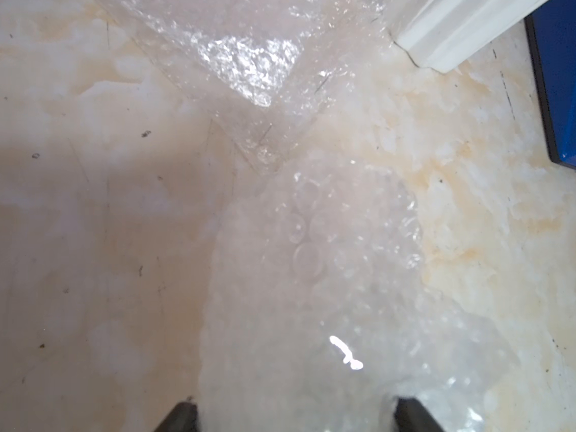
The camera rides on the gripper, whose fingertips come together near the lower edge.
The image puts the bubble wrap sheet at pixel [256, 1] at a depth of 0.157m.
I need to move sideways to line up with the bubble wrap sheet at pixel [256, 1], and the move is 0.016m to the left.
In the wrist camera image, pointing straight at the bubble wrap sheet at pixel [256, 1] requires the gripper to move up.
